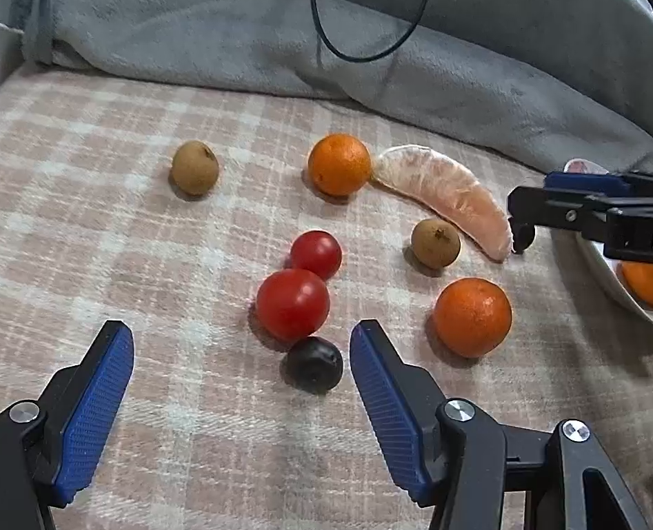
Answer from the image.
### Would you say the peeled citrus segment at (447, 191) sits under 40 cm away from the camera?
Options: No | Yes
Yes

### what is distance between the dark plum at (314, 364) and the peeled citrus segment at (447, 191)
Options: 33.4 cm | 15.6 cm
15.6 cm

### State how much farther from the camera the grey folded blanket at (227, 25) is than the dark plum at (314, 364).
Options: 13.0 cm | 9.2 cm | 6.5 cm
9.2 cm

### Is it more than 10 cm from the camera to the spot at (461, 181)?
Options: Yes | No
Yes

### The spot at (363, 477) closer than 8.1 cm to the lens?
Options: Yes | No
No

